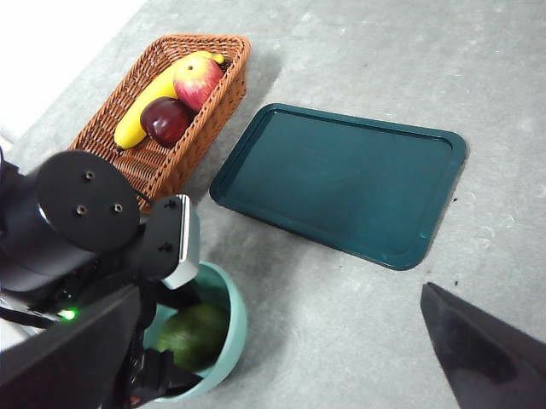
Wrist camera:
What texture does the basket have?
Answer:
The basket has a woven, wicker-like texture.
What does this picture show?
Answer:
A robot arm is over a bowl with a green fruit in it, near a flat tray and a basket of fruit on a gray surface.
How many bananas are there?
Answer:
One banana
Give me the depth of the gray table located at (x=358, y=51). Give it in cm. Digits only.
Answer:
52.9
